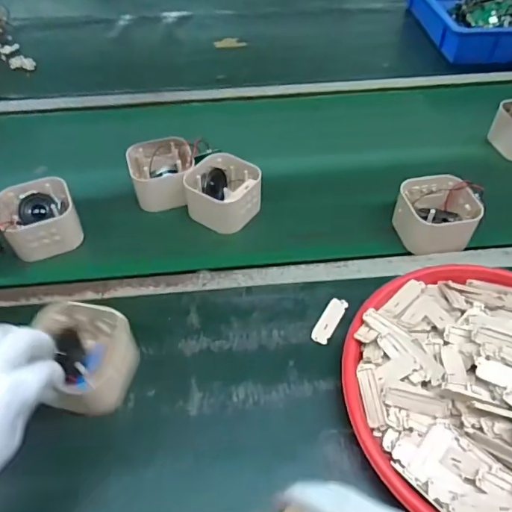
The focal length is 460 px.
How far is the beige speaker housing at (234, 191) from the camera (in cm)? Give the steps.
Opposite edges: (223, 152), (223, 234)
Real span ≈ 11.3 cm
Apparent span = 234 − 152 = 82 px
Distance = focal length × real span ÷ apparent span = 460 × 11.3 ÷ 82 = 63.4 cm
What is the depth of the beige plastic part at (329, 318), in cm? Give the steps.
Opposite edges: (342, 299), (317, 343)
Real span ≈ 5.7 cm
Apparent span = √((342 − 317)² + (343 − 299)²) = 51 px
Distance = focal length × real span ÷ apparent span = 460 × 5.7 ÷ 51 = 51.4 cm
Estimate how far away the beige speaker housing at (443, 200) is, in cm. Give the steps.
Opposite edges: (392, 214), (484, 214)
Real span ≈ 12.0 cm
Apparent span = 484 − 392 = 92 px
Distance = focal length × real span ÷ apparent span = 460 × 12.0 ÷ 92 = 60.0 cm
